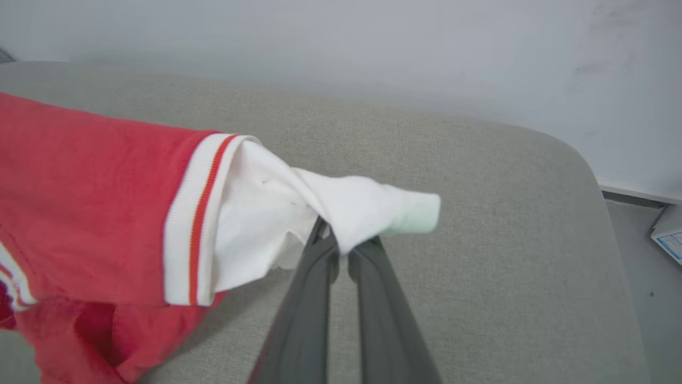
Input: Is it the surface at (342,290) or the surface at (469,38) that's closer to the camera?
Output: Of the surface at (342,290) and the surface at (469,38), the one in front from the camera's view is the surface at (342,290).
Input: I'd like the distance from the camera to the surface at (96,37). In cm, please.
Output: The distance between the lens and the surface at (96,37) is 54.4 centimetres.
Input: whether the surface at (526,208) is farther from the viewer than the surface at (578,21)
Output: No
